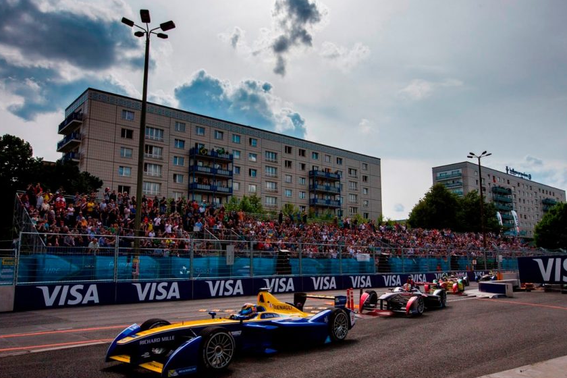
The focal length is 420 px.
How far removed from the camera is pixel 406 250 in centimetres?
2733

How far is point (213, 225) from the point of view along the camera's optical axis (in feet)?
87.3

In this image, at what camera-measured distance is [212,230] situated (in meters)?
25.8

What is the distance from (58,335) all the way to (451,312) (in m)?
10.5

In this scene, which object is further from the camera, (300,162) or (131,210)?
(300,162)

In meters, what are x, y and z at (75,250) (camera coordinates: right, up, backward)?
(-7.04, -2.07, -14.50)

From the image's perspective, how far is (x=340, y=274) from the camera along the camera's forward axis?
74.9 ft

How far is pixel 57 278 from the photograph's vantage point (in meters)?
14.0

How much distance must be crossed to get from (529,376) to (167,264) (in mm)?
13666

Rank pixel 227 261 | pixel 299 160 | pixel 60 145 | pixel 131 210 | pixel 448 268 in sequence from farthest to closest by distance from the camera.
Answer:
pixel 299 160 > pixel 60 145 > pixel 448 268 > pixel 131 210 > pixel 227 261

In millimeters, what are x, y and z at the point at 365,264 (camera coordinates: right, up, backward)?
(4754, -4403, -24404)

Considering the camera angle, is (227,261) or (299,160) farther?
(299,160)

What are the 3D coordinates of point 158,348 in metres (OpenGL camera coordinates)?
(-1.83, -2.34, -6.20)

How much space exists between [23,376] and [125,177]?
167ft

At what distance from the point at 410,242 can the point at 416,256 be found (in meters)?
10.4

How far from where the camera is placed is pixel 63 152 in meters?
57.9

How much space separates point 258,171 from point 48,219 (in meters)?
48.7

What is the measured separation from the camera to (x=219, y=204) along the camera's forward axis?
6206 cm

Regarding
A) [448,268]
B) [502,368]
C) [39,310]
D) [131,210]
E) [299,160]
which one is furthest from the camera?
[299,160]

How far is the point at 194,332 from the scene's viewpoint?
6.31m

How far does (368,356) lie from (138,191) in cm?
1335

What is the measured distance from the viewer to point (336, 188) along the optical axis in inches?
2981

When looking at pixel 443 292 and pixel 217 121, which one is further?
pixel 217 121
